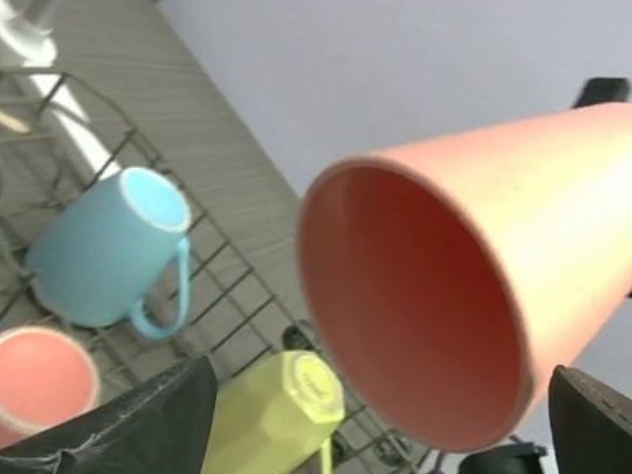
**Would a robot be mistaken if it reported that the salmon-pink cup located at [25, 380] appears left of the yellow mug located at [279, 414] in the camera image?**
no

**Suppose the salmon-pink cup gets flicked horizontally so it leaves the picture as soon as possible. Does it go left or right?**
left

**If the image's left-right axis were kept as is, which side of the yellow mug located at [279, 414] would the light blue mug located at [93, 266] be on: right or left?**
left

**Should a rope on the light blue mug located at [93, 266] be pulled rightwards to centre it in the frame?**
yes

